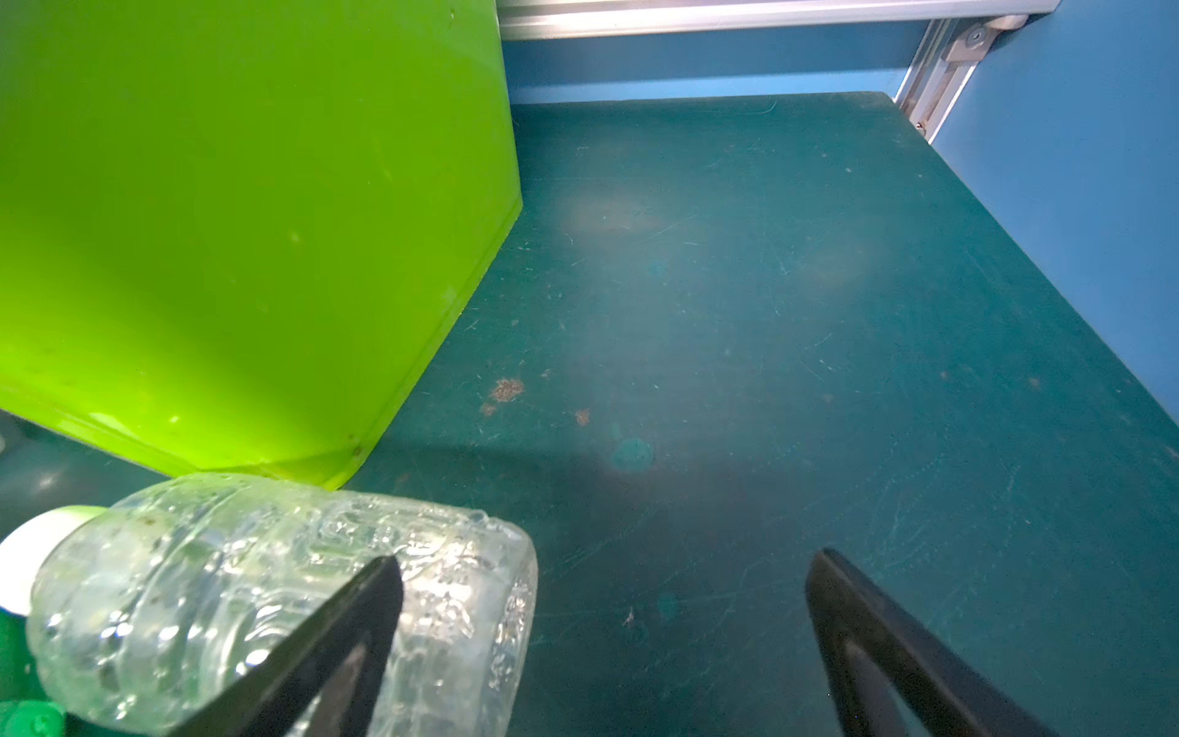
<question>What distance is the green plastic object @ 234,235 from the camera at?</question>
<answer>117 mm.</answer>
